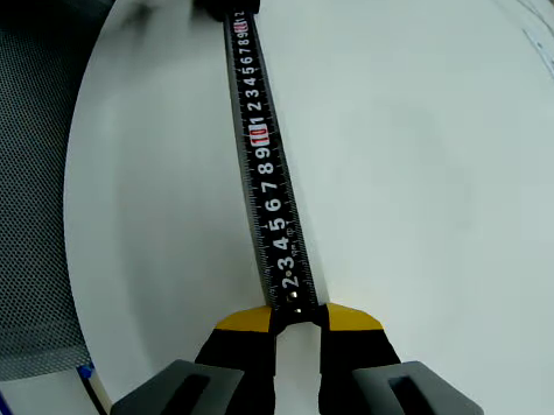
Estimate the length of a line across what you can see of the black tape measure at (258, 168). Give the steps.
Real size ~ 2.3 cm
Edge pixels: (242, 172), (286, 162)
Size in pixels = sqrt((286 - 242)**2 + (172 - 162)**2) = 45 px
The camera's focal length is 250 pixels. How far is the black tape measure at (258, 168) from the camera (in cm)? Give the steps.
Depth = focal length * real size / size in pixels = 250 * 2.3 / 45 = 12.8 cm
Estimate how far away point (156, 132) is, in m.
0.147
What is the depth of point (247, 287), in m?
0.127
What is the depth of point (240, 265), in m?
0.130
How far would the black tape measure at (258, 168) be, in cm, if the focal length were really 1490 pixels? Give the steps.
Depth = focal length * real size / size in pixels = 1490 * 2.3 / 45 = 76.2 cm
